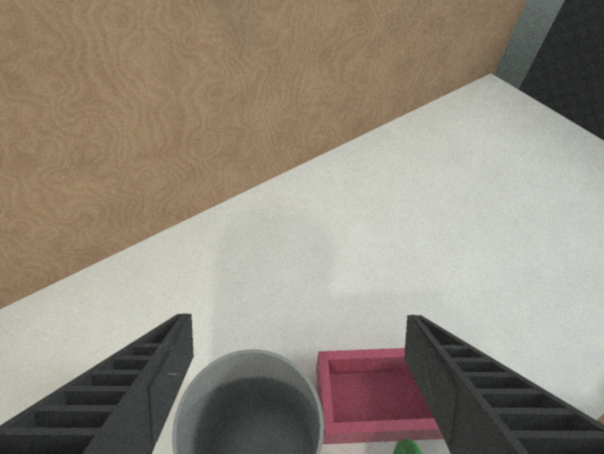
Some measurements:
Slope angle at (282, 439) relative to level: 0 deg
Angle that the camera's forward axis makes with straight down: 36 deg
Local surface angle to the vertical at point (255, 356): 1 deg
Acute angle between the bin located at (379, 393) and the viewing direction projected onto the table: 85 deg
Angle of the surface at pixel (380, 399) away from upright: 90 deg
